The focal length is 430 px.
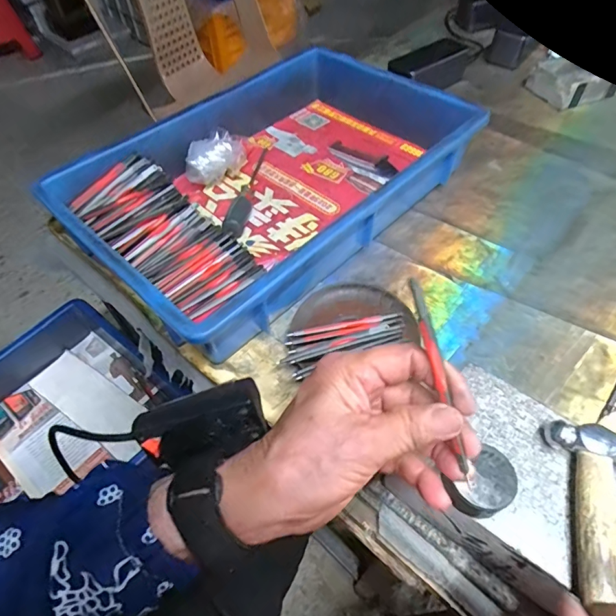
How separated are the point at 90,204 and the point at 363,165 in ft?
1.082

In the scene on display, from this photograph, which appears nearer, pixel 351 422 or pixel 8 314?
pixel 351 422

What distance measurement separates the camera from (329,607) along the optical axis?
72.3cm

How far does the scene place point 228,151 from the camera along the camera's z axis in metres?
0.509

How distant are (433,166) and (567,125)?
29.0 cm

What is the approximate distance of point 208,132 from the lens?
522mm

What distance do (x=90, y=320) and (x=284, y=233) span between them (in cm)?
37.7

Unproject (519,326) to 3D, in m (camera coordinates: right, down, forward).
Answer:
(0.200, 0.017, 0.405)

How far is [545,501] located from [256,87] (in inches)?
21.45

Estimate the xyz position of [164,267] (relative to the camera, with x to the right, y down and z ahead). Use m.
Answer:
(-0.146, -0.041, 0.437)

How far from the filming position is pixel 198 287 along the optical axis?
0.433 m

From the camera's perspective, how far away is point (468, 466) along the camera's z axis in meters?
0.221

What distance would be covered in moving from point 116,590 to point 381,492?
0.185 metres

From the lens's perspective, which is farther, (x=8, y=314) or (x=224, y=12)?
(x=224, y=12)

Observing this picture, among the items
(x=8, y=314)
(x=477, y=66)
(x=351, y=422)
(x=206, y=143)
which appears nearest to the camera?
(x=351, y=422)

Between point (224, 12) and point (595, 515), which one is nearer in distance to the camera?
point (595, 515)

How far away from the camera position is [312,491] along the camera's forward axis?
191mm

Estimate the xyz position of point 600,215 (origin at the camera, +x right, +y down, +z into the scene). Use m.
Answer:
(0.334, -0.106, 0.488)

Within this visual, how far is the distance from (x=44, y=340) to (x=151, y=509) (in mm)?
543

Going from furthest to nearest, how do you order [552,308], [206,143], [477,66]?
1. [477,66]
2. [206,143]
3. [552,308]

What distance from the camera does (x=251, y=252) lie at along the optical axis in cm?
46.1

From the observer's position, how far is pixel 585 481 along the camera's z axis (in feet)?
0.815

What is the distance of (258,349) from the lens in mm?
396
